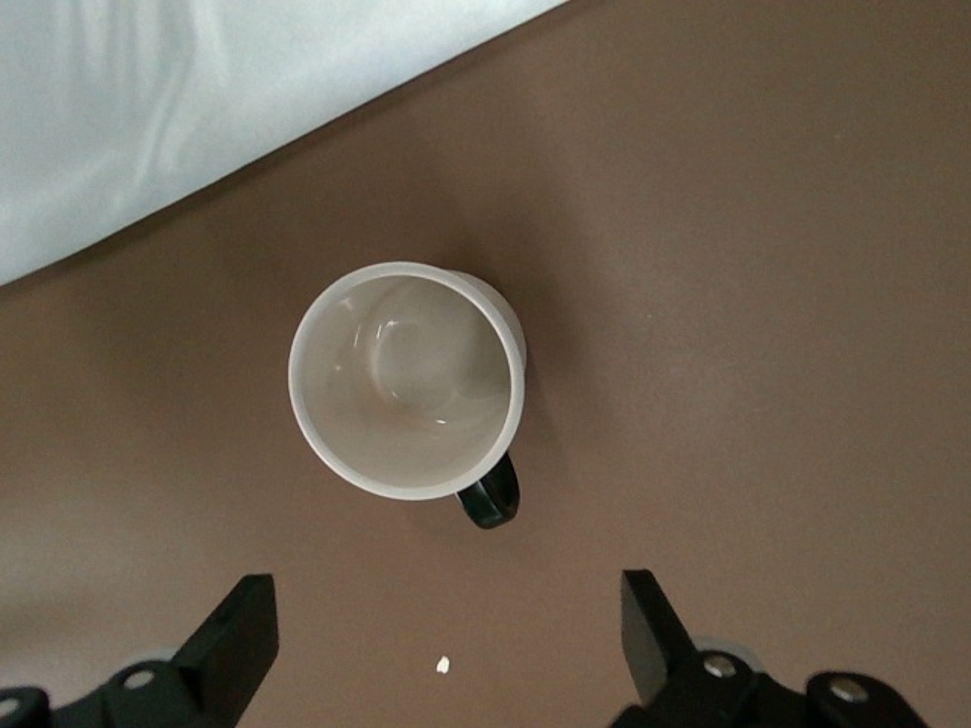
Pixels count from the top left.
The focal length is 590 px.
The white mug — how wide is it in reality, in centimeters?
Edge to edge, the white mug spans 10.1 cm.
